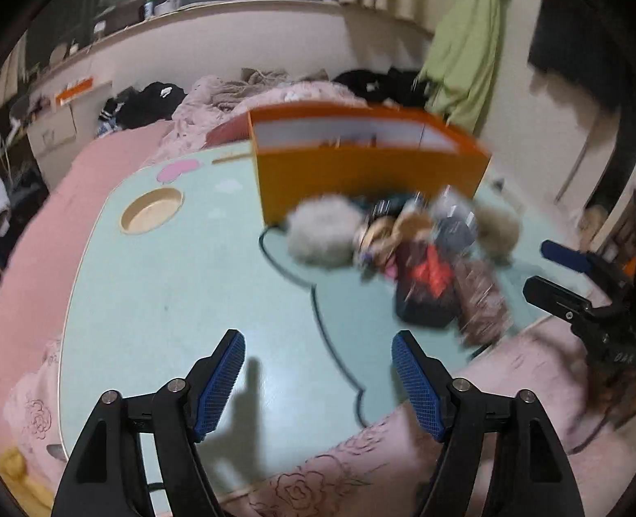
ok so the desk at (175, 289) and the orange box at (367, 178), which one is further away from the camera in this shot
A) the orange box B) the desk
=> A) the orange box
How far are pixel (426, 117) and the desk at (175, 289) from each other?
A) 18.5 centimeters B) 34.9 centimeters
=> B) 34.9 centimeters
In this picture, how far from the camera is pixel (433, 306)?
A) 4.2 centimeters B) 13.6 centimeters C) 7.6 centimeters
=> B) 13.6 centimeters
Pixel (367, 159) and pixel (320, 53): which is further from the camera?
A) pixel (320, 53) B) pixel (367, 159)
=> A) pixel (320, 53)
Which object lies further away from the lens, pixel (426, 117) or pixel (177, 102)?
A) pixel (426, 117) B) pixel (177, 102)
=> B) pixel (177, 102)
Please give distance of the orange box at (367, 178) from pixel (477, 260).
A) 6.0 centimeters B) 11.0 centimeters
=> B) 11.0 centimeters
